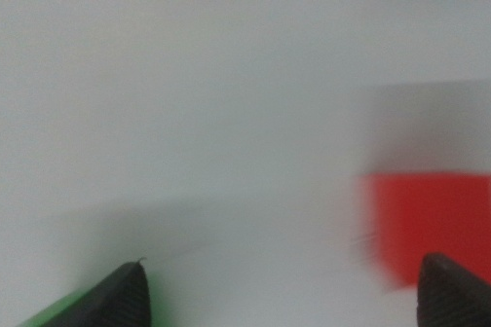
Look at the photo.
Which way is the red cube near (x=437, y=229) from the gripper, left or right? -> right
Still short of the red cube near (x=437, y=229) after the jaws advance 100 mm straight ahead? -> no
